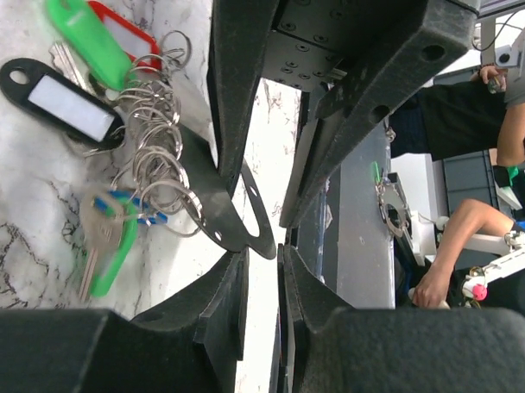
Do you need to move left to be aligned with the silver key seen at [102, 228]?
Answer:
yes
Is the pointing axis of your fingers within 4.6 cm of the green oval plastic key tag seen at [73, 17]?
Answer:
no
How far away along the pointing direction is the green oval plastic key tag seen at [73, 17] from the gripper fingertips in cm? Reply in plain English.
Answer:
Moving straight along its axis, the tool tip reaches the level of the green oval plastic key tag seen at [73, 17] after 8.2 cm.
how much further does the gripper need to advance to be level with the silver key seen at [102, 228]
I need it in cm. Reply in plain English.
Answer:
Projected onto the approach axis, the distance from the fingertips to the silver key seen at [102, 228] comes to 1.4 cm.
